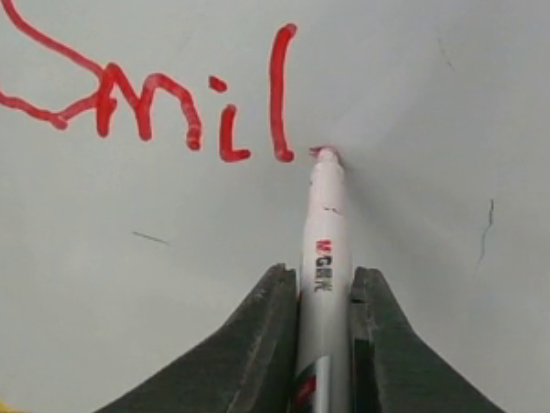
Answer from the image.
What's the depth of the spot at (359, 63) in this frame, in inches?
6.8 in from the camera.
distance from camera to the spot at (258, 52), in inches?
About 7.0 in from the camera.
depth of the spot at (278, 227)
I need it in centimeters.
Its depth is about 20.6 cm.
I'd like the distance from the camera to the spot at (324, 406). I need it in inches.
Estimated at 4.4 in.
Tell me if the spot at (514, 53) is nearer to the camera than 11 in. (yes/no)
Yes.
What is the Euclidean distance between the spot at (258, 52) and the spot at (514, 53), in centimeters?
approx 5.7 cm
